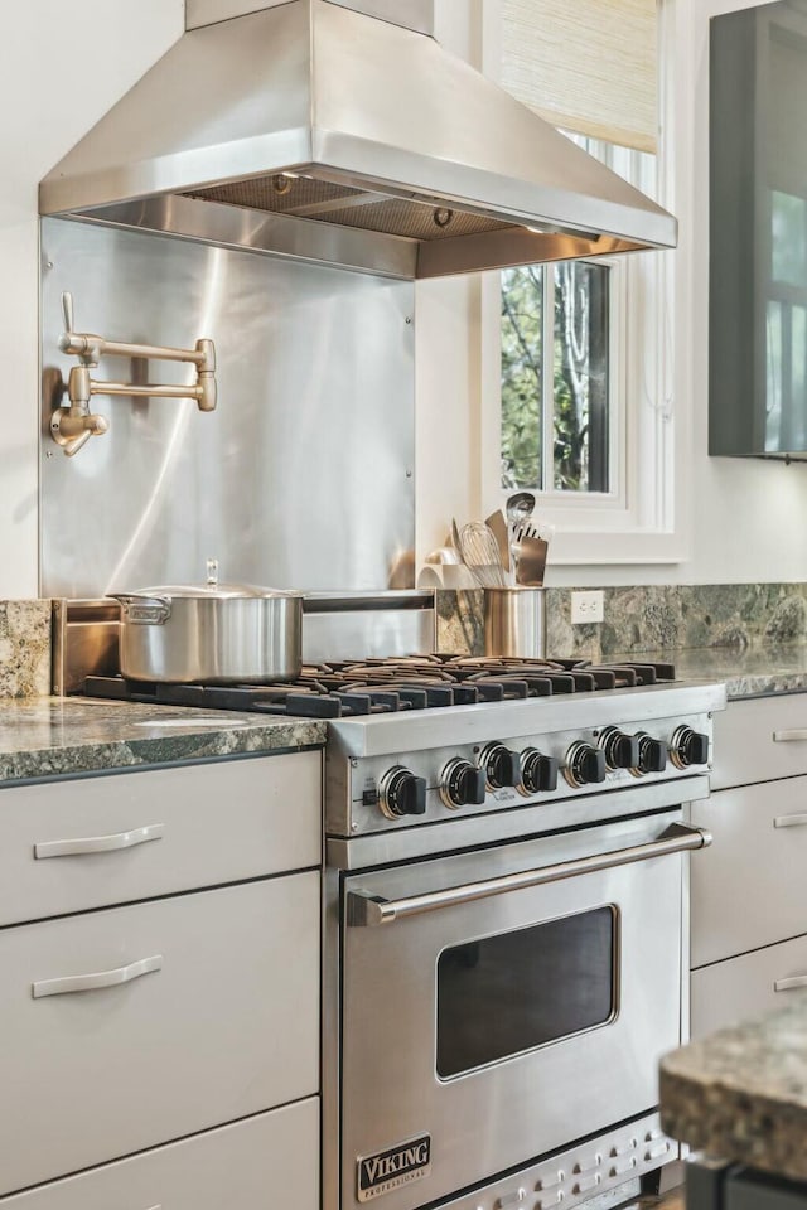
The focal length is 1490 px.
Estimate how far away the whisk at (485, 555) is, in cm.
306.6
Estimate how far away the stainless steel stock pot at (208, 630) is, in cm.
222.9
